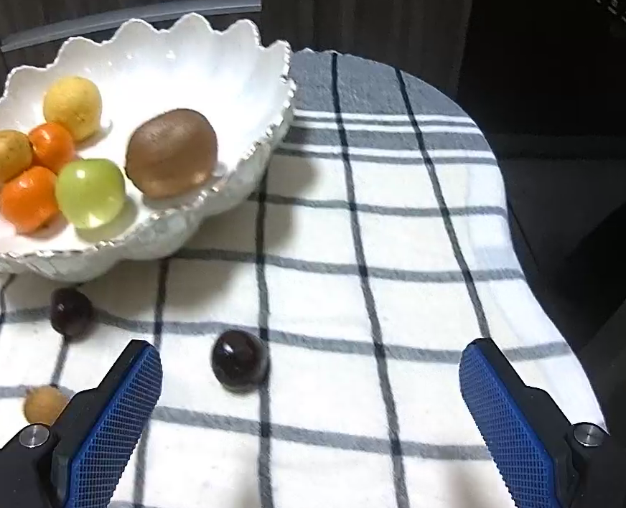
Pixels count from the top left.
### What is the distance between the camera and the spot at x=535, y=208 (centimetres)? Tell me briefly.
Approximately 60.0 cm.

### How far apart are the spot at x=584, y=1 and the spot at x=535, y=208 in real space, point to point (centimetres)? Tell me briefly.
Best guess: 31.3 cm.

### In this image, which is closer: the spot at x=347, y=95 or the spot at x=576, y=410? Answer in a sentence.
The spot at x=576, y=410 is closest.

